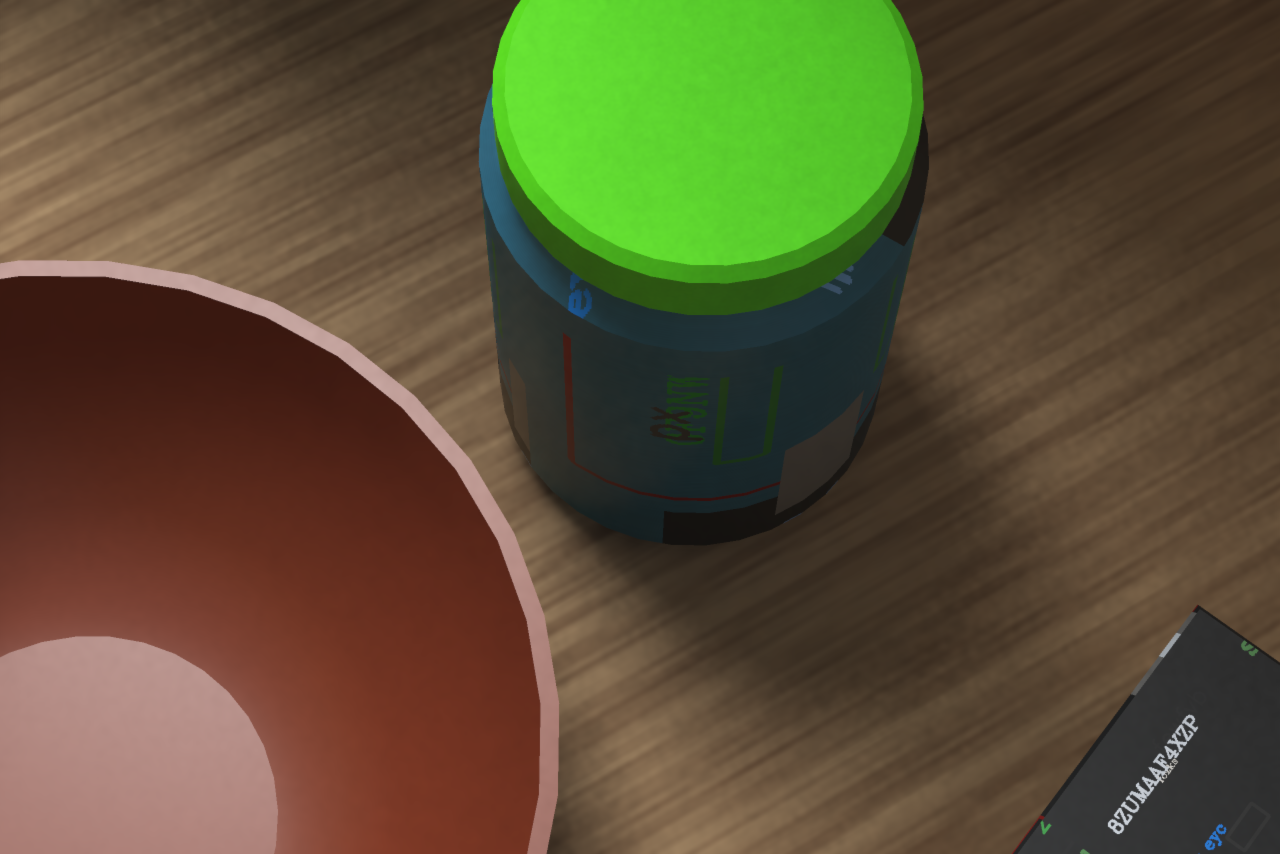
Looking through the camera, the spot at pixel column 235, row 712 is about 19 inches away.
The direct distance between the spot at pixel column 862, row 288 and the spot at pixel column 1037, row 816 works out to 5 inches.
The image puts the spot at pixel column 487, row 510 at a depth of 17 inches.
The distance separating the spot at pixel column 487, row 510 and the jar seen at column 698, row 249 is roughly 3 inches.
